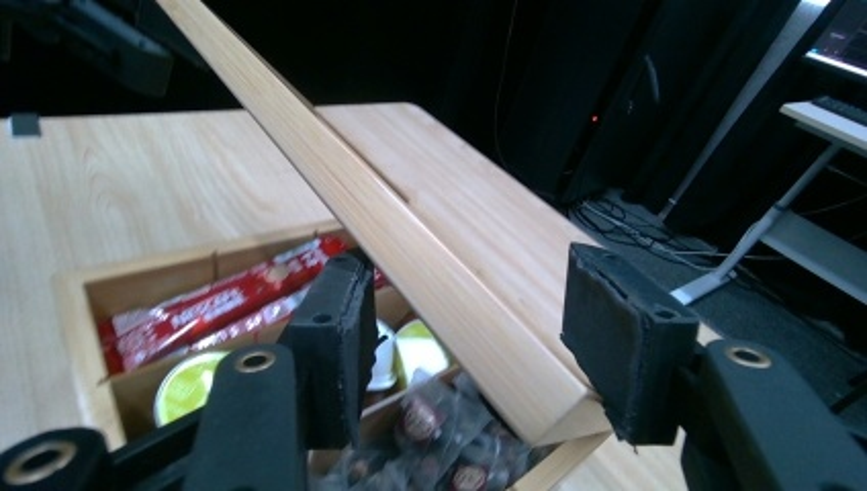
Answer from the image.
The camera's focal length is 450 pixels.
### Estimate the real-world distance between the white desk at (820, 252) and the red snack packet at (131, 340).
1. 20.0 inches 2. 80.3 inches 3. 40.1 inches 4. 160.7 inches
2.

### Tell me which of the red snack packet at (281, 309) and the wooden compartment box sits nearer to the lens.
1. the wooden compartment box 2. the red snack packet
1.

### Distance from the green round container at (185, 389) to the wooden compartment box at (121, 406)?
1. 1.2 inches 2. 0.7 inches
1.

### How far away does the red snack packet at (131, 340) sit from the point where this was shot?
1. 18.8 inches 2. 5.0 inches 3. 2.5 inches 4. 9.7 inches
4.

